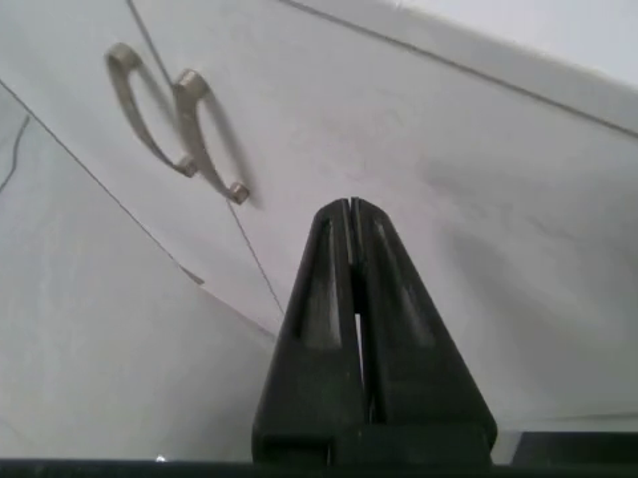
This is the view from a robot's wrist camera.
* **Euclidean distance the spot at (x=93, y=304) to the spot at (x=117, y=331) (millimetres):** 94
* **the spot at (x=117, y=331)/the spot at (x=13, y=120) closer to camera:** spot at (x=117, y=331)
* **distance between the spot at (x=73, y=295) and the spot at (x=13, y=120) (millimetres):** 623
